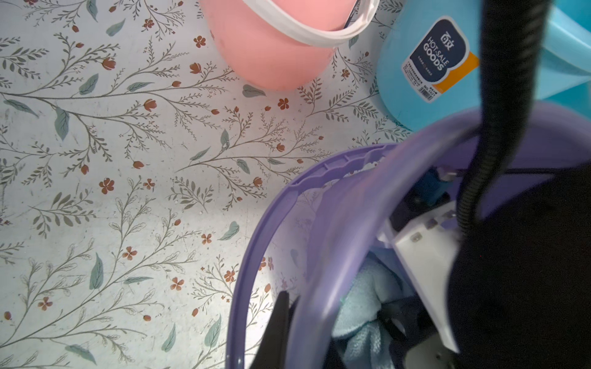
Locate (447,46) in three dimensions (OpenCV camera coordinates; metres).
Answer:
(0.137, -0.116, 0.186)

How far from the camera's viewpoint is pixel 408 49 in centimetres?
22.1

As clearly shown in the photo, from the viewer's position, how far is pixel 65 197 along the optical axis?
235mm

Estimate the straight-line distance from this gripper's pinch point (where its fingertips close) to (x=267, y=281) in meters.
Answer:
0.166

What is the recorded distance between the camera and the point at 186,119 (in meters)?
0.269

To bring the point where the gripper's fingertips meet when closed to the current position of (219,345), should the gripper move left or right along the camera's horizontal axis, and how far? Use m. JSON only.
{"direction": "left", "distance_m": 0.085}

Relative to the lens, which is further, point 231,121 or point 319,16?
point 231,121

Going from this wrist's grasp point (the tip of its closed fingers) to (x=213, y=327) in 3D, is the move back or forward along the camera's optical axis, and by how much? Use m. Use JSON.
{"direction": "forward", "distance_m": 0.137}

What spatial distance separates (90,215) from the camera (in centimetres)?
23.5

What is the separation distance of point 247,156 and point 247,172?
0.020 m

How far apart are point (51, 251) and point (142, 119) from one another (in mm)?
166

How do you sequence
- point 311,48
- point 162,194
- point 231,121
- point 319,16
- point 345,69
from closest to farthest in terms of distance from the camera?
point 319,16, point 311,48, point 162,194, point 231,121, point 345,69

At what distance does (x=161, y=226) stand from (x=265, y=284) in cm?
13.8

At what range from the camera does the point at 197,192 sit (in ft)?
0.835

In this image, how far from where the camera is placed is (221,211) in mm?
254

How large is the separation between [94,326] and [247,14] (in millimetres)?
328

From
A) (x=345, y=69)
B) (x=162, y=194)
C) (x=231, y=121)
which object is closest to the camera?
(x=162, y=194)

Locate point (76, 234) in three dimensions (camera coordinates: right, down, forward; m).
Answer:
(-0.244, 0.052, 0.230)

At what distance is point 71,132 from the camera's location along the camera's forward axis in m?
0.247

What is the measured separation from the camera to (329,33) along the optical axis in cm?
17.2

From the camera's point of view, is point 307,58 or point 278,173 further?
point 278,173

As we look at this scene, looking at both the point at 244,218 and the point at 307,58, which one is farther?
the point at 244,218

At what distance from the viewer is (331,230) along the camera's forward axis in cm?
6.5

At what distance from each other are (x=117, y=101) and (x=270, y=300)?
299 millimetres

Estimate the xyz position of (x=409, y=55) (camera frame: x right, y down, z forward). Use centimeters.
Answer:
(12.3, -13.0, 22.3)

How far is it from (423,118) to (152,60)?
1.182ft

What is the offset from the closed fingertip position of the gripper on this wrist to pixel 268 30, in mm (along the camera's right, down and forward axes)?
(-24, -177, 86)
